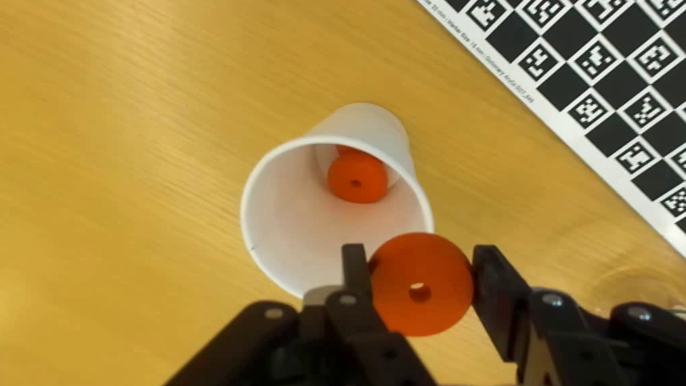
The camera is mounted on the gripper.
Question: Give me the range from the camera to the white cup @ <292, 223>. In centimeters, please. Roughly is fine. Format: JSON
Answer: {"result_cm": 27}

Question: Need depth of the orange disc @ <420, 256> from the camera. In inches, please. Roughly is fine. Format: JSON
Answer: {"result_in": 6}

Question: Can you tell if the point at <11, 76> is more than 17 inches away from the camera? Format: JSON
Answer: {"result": false}

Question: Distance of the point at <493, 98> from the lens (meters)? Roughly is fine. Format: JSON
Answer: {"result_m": 0.29}

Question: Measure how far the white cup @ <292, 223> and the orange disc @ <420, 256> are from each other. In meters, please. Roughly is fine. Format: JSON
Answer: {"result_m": 0.12}

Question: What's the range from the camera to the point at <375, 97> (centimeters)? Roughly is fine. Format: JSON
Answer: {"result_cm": 30}

